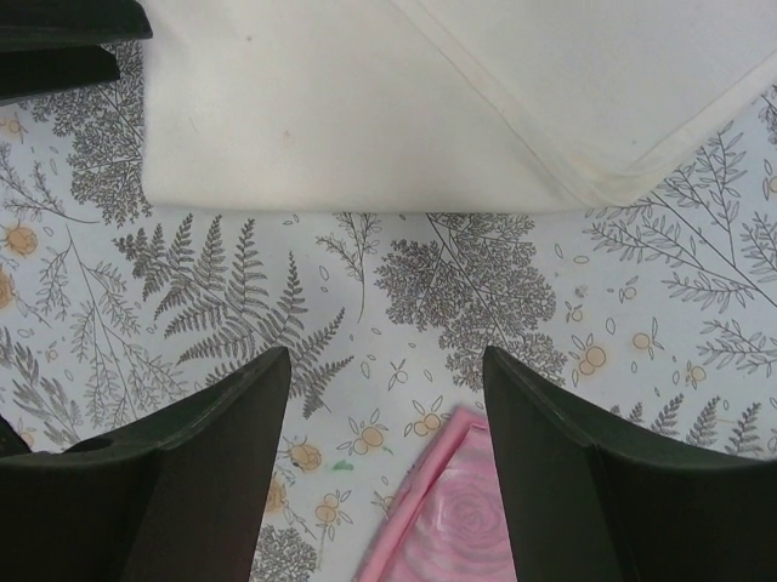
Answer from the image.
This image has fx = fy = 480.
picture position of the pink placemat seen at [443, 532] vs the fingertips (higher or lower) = lower
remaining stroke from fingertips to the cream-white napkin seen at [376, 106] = 6.0in
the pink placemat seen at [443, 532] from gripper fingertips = 6.5in
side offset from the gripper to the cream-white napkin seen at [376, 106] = left by 0.2in
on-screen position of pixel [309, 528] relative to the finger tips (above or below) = below
